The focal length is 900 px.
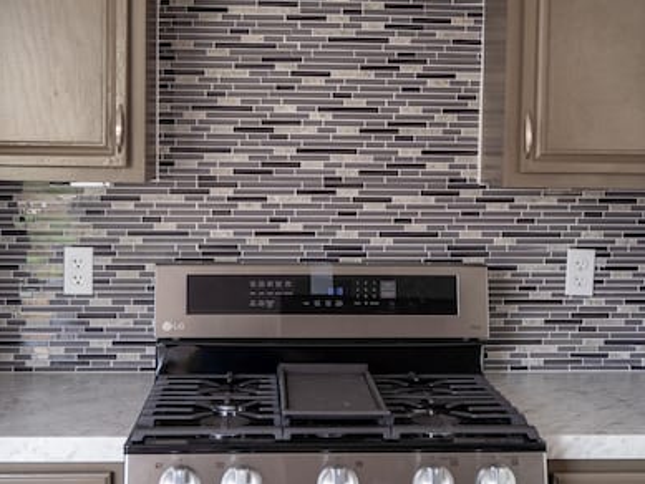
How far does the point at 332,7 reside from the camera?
2.29 m

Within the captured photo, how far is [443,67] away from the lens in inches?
91.3

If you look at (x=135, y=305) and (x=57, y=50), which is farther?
(x=135, y=305)

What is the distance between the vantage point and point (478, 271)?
2.27 m

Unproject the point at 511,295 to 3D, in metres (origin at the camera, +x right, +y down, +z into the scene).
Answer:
(0.50, 0.14, 2.39)

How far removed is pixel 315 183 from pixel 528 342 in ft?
2.32

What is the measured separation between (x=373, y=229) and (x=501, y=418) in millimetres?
663

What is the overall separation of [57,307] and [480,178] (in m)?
1.14

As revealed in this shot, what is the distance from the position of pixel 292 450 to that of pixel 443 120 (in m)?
1.01

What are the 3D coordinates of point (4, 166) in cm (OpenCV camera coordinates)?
(-71, -17, 200)

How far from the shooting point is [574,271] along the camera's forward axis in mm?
2381

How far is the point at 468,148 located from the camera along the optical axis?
2.34 meters

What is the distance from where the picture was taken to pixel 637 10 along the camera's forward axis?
2021 millimetres

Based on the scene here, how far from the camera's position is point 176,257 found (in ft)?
7.61

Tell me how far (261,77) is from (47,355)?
2.97 feet

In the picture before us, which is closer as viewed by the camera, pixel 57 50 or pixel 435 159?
pixel 57 50

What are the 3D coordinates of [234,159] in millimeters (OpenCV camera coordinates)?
(-227, -212, 2311)

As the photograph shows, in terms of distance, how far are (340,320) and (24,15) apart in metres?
1.02

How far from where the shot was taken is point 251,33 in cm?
228

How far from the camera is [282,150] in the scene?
232cm
